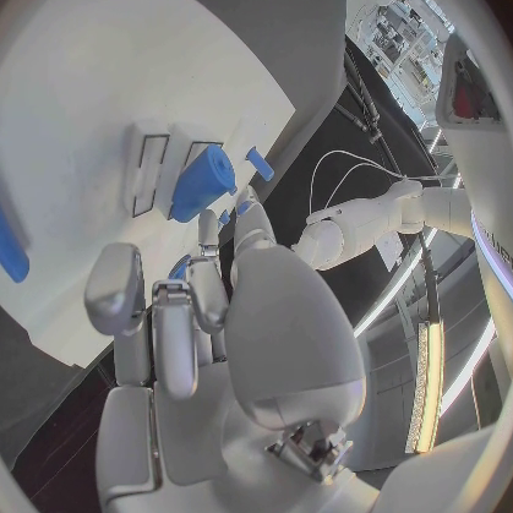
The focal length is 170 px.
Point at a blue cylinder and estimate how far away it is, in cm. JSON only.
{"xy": [211, 174], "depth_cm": 11.0}
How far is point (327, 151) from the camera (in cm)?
56.9
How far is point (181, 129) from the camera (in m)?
0.09
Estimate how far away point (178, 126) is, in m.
0.09
